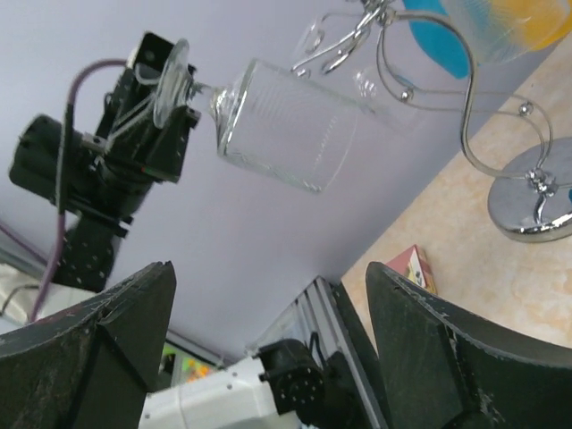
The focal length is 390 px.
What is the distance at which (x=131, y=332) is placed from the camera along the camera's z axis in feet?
0.342

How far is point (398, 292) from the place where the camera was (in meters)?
0.113

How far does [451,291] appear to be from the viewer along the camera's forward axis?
0.524 metres

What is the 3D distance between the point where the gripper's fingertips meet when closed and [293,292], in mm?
695

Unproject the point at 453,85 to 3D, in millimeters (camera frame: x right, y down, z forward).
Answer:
(303, -233, 702)

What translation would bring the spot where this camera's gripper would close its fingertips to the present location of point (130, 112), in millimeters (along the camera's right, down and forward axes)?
(-111, -99, 142)

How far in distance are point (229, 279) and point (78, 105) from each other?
1.381 ft

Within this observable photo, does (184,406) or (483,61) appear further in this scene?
(184,406)

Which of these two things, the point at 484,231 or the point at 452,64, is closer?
the point at 452,64

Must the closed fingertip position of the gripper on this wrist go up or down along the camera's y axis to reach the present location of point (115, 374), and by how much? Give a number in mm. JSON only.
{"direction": "down", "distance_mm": 18}

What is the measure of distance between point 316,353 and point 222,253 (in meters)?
0.265

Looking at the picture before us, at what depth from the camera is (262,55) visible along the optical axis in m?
0.636

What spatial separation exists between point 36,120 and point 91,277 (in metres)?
0.161

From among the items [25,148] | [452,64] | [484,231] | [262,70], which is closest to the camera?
[262,70]

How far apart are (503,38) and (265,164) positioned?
0.720 ft

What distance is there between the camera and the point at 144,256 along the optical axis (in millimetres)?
747

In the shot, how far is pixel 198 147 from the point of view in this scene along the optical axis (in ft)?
2.227

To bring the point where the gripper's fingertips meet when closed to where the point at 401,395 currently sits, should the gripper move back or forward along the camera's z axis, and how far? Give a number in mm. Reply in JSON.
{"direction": "back", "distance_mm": 40}

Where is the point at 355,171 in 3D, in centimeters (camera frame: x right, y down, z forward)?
(13.1, -8.2, 73.8)

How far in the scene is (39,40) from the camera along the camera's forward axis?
1.914 feet

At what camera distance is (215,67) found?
63.4cm

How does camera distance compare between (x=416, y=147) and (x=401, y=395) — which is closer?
(x=401, y=395)

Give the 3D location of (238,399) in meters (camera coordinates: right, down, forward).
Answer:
(-0.058, 0.222, 0.461)

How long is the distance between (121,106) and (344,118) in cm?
18.3

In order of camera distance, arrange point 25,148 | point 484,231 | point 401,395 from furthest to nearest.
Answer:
point 484,231 > point 25,148 > point 401,395

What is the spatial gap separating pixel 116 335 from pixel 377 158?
68.9 cm

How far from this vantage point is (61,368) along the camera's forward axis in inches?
2.76
